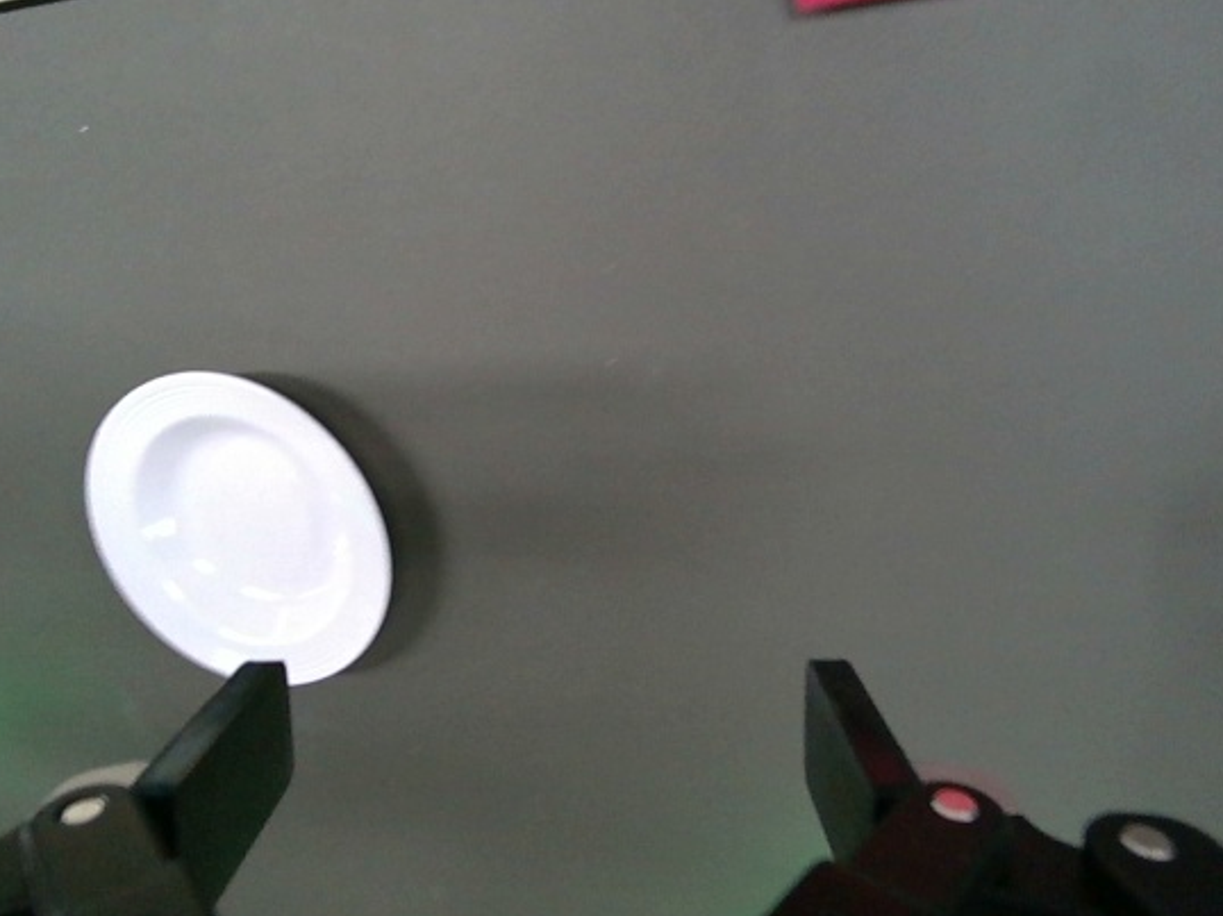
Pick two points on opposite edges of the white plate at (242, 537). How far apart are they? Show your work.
True size ≈ 21.6 cm
Edge pixels: (115, 406), (360, 651)
Size in pixels = √((360 - 115)² + (651 - 406)²) = 346 px
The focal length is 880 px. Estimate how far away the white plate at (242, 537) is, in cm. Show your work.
Distance from the camera = focal length × true size / size in pixels = 880 × 21.6 / 346 = 54.9 cm
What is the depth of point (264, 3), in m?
0.479
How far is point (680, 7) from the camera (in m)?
0.424
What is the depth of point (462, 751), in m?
0.601
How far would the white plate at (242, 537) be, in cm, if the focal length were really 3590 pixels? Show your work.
Distance from the camera = focal length × true size / size in pixels = 3590 × 21.6 / 346 = 224.1 cm
